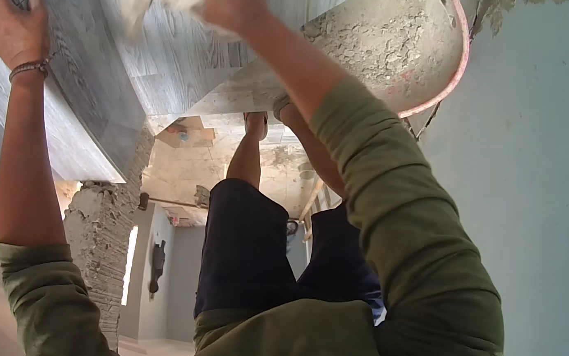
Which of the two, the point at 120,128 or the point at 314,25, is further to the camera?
the point at 314,25

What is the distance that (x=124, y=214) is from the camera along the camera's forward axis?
1.540 ft

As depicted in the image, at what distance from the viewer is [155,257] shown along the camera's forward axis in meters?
3.90

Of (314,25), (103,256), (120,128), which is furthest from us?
(314,25)

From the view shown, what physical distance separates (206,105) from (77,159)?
49.5 centimetres

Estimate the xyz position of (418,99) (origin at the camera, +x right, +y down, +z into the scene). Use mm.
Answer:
(388, -209, 625)

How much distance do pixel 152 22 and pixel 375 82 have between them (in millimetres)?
614

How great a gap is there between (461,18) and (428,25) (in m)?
0.12

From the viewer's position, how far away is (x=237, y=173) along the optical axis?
0.78m

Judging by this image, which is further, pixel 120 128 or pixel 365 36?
pixel 365 36

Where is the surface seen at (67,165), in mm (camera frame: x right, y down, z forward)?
(-456, -10, 389)

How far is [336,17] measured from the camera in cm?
52.6

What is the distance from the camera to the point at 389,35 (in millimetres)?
561

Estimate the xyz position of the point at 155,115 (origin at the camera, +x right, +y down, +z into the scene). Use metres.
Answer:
(-0.319, -0.150, 0.555)

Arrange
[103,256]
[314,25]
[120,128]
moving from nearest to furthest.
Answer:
1. [103,256]
2. [120,128]
3. [314,25]

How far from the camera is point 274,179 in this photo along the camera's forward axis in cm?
382.7

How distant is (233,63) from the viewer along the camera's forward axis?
1.472 ft

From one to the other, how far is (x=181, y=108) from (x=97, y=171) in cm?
24.6

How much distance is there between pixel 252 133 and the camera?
943 millimetres

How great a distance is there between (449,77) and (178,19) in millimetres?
682

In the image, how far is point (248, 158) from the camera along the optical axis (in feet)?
2.75

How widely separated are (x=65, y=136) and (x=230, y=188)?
1.390ft
